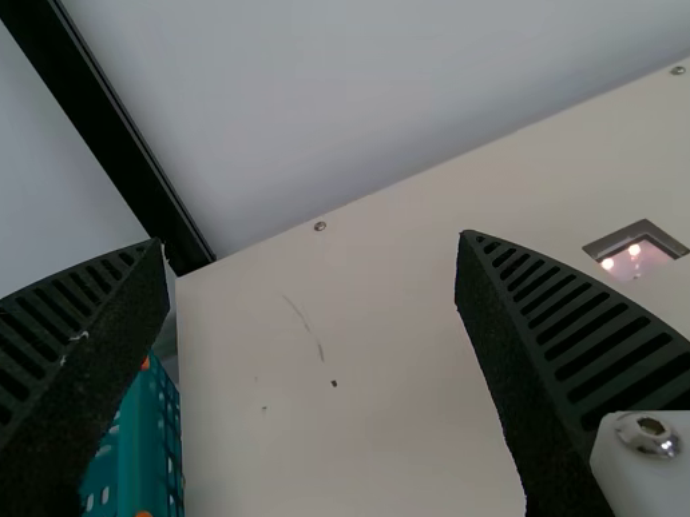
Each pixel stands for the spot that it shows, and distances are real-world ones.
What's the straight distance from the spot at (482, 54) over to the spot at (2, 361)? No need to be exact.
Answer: 63 centimetres
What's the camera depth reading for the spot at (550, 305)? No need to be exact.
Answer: 10 centimetres
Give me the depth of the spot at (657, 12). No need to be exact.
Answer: 64 centimetres
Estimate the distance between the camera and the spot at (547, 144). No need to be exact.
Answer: 59 centimetres
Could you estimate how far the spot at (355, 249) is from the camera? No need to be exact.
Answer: 55 centimetres
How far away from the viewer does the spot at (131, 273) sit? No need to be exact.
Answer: 11 centimetres
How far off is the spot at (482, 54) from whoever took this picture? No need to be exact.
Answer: 62 centimetres
